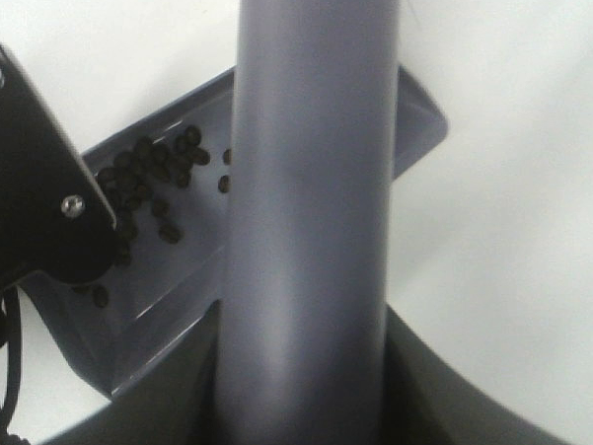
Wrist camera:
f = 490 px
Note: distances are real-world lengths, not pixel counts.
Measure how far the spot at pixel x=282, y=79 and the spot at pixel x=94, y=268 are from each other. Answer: 131 mm
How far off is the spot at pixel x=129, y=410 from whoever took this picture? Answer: 72 mm
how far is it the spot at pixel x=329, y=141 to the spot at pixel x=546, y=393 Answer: 236 mm
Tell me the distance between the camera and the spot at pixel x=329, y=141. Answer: 78 mm
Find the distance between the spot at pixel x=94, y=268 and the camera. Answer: 183 mm
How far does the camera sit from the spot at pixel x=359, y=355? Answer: 83 mm
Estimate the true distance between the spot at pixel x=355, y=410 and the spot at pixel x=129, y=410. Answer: 35 mm
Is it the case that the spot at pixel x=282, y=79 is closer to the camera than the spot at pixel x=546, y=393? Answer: Yep
